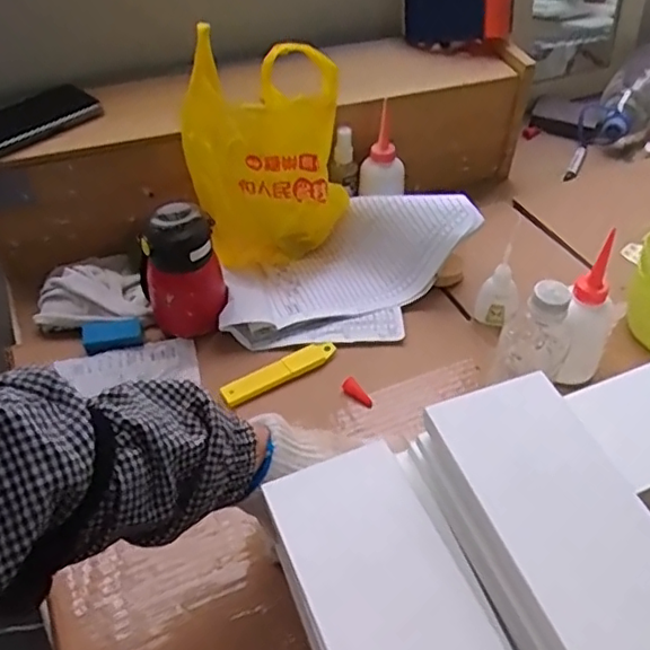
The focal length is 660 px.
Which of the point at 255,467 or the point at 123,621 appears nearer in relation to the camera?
the point at 255,467

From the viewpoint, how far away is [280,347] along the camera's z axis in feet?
2.284

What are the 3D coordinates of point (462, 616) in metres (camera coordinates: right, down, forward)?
(0.089, 0.189, 0.429)

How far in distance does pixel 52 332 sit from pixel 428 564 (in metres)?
0.480

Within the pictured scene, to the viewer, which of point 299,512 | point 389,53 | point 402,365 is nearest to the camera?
point 299,512

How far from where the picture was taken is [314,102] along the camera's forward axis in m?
0.693

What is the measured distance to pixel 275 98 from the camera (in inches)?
26.86

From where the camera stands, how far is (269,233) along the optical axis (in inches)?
30.39

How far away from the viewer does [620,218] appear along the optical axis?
88.2 cm

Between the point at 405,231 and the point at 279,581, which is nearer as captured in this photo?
the point at 279,581

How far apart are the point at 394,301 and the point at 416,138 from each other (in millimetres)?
239

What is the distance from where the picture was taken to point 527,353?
59.3 centimetres

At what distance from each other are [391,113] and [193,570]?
1.807ft

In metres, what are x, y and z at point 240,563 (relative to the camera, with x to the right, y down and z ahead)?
(-0.070, 0.199, 0.552)

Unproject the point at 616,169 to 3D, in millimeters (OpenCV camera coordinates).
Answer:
(424, -225, 963)

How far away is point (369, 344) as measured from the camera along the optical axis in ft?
2.304

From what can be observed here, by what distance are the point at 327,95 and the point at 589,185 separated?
442mm

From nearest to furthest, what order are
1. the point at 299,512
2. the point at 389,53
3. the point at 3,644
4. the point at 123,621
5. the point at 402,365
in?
the point at 299,512
the point at 123,621
the point at 402,365
the point at 389,53
the point at 3,644

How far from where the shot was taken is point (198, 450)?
387mm

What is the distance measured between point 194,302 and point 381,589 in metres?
0.355

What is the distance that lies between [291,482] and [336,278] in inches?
16.13

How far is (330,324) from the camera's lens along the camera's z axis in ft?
2.336

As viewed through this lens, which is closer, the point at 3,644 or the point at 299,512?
the point at 299,512
